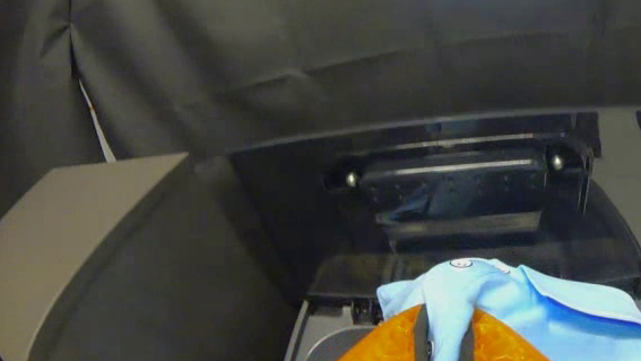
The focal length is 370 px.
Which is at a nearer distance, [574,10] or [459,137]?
[459,137]

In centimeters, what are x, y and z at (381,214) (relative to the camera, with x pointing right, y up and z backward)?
(4.6, -3.0, -28.1)

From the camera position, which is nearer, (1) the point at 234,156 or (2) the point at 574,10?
(1) the point at 234,156

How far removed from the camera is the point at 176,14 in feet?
2.46

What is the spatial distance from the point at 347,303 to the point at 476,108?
20.88 inches

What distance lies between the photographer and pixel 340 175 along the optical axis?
0.28 meters

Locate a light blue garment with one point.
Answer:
[562,334]

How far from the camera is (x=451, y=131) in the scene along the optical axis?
0.23m

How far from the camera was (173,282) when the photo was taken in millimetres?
285

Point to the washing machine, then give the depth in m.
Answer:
[319,334], 0.367 m

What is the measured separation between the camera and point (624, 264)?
0.23 m

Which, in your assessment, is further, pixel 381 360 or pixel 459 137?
pixel 459 137

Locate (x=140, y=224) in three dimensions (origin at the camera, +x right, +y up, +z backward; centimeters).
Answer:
(-14.6, -3.9, -26.6)

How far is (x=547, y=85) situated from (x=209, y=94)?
0.75m

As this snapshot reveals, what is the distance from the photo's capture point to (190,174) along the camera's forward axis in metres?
0.34

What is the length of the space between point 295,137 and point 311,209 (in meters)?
0.07

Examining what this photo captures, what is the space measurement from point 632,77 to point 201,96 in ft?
3.15

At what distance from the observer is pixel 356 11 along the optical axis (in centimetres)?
67.0

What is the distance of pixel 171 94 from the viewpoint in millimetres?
851
